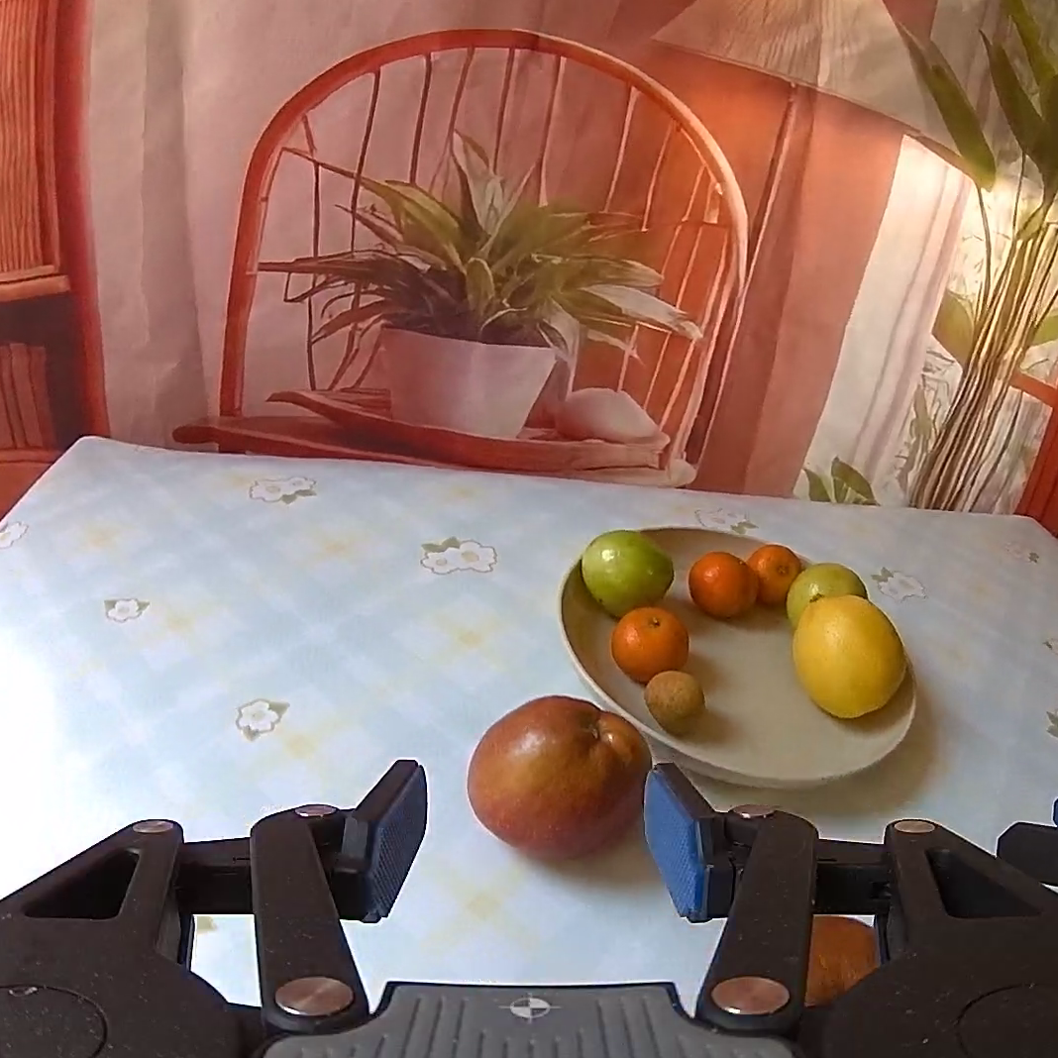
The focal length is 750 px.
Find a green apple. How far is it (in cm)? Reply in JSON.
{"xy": [625, 570], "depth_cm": 37.7}
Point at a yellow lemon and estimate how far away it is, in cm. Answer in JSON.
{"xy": [851, 664], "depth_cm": 33.3}
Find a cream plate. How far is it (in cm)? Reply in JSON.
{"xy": [757, 735], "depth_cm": 34.3}
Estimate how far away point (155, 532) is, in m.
0.41
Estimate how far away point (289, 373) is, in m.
0.58
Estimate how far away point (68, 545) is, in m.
0.39
